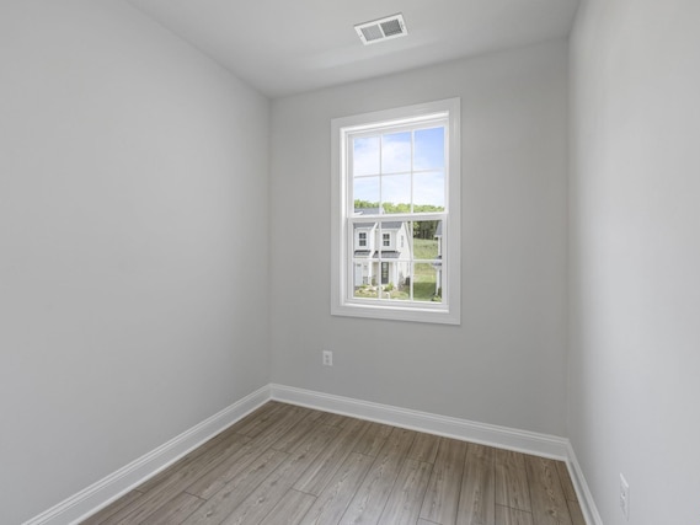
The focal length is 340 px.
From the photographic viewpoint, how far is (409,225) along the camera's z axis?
9.00ft

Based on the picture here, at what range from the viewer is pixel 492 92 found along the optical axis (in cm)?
237

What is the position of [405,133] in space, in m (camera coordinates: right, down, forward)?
(0.44, -1.03, 2.75)

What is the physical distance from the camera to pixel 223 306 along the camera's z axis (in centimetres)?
265

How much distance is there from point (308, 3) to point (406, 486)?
2.82m

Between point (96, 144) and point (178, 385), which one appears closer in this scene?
point (96, 144)

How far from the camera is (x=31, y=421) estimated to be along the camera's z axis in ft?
5.11

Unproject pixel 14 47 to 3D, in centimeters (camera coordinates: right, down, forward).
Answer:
(-144, -92, 149)

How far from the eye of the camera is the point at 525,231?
7.54 feet

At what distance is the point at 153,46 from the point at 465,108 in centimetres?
206

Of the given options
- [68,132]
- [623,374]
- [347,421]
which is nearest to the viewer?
[623,374]

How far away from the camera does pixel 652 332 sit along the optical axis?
3.52 ft

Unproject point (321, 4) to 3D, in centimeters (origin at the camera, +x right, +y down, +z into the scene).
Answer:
(-16, -147, 196)

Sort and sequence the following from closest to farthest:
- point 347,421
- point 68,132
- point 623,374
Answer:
1. point 623,374
2. point 68,132
3. point 347,421

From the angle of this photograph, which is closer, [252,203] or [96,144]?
[96,144]

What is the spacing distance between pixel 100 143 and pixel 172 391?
5.01 feet

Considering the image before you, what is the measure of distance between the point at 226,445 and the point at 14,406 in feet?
4.14

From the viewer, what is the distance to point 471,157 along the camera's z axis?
2.43 meters

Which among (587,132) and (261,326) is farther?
(261,326)

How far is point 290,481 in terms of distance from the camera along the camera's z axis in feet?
6.65

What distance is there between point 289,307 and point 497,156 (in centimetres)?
206

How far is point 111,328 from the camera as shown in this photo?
74.1 inches

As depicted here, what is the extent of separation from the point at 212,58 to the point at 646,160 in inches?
105
